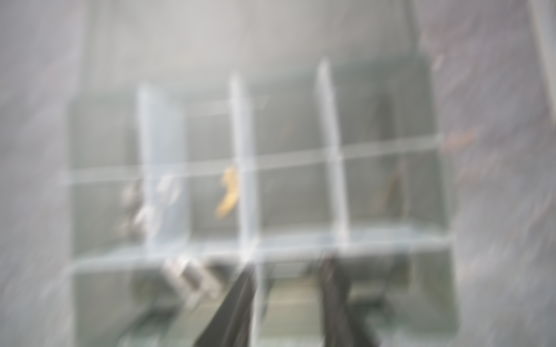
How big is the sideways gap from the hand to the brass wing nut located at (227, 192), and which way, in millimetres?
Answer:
It comes to 57 mm to the left.
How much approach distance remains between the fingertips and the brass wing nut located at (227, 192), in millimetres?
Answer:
That'd be 96 mm.
